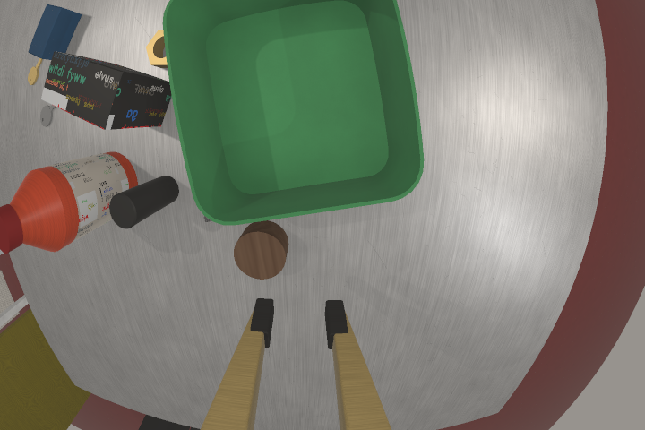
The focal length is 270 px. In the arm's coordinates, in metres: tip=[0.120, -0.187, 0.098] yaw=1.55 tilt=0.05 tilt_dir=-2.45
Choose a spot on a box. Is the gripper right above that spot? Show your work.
Box: pixel (106, 92)
Going straight down, the gripper lands at: (304, 242)
Offset right in the picture: about -0.128 m
Offset up in the picture: about 0.127 m
Picture right, in the arm's axes = (cos(yaw), sin(yaw)) = (cos(1.55), sin(1.55)) = (0.021, 1.000)
Picture up, in the arm's axes = (-sin(yaw), cos(yaw)) = (-1.000, 0.021)
Move = offset right * picture right + offset up * picture up = -0.128 * (0.021, 1.000) + 0.127 * (-1.000, 0.021) = (-0.130, -0.125) m
Target = tip + move = (0.120, -0.187) + (-0.130, -0.125) = (-0.010, -0.312) m
Length of the move = sqrt((-0.130)^2 + (-0.125)^2) = 0.180 m
Lined up (within 0.02 m)? 0.180 >= 0.02, so no
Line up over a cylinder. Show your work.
Cylinder: pixel (262, 250)
Going straight down, the gripper lands at: (304, 242)
Offset right in the picture: about -0.033 m
Offset up in the picture: about 0.003 m
Picture right, in the arm's axes = (cos(yaw), sin(yaw)) = (cos(1.55), sin(1.55)) = (0.021, 1.000)
Picture up, in the arm's axes = (-sin(yaw), cos(yaw)) = (-1.000, 0.021)
Move = offset right * picture right + offset up * picture up = -0.033 * (0.021, 1.000) + 0.003 * (-1.000, 0.021) = (-0.004, -0.033) m
Target = tip + move = (0.120, -0.187) + (-0.004, -0.033) = (0.116, -0.220) m
Length of the move = sqrt((-0.004)^2 + (-0.033)^2) = 0.033 m
Lined up to begin with (within 0.02 m)? 0.033 >= 0.02, so no
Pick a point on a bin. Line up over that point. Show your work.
Bin: pixel (292, 105)
Going straight down, the gripper lands at: (304, 242)
Offset right in the picture: about -0.012 m
Offset up in the picture: about 0.116 m
Picture right, in the arm's axes = (cos(yaw), sin(yaw)) = (cos(1.55), sin(1.55)) = (0.021, 1.000)
Picture up, in the arm's axes = (-sin(yaw), cos(yaw)) = (-1.000, 0.021)
Move = offset right * picture right + offset up * picture up = -0.012 * (0.021, 1.000) + 0.116 * (-1.000, 0.021) = (-0.116, -0.010) m
Target = tip + move = (0.120, -0.187) + (-0.116, -0.010) = (0.004, -0.197) m
Length of the move = sqrt((-0.116)^2 + (-0.010)^2) = 0.116 m
Lined up to begin with (within 0.02 m)? 0.116 >= 0.02, so no
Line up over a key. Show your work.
Key: pixel (47, 115)
Going straight down, the gripper lands at: (304, 242)
Offset right in the picture: about -0.302 m
Offset up in the picture: about 0.137 m
Picture right, in the arm's axes = (cos(yaw), sin(yaw)) = (cos(1.55), sin(1.55)) = (0.021, 1.000)
Picture up, in the arm's axes = (-sin(yaw), cos(yaw)) = (-1.000, 0.021)
Move = offset right * picture right + offset up * picture up = -0.302 * (0.021, 1.000) + 0.137 * (-1.000, 0.021) = (-0.143, -0.299) m
Target = tip + move = (0.120, -0.187) + (-0.143, -0.299) = (-0.023, -0.486) m
Length of the move = sqrt((-0.143)^2 + (-0.299)^2) = 0.331 m
Lined up to begin with (within 0.02 m)? 0.331 >= 0.02, so no
